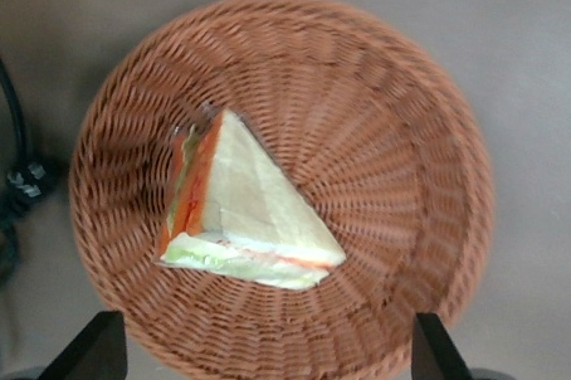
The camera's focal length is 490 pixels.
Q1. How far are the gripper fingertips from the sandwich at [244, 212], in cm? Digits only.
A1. 13.3

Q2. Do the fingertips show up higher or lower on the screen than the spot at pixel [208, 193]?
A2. lower

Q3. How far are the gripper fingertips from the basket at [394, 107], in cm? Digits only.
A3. 22.6

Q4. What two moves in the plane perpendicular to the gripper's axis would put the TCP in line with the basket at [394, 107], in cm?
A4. right 7.5 / up 6.0

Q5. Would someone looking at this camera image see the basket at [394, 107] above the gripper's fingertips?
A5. yes

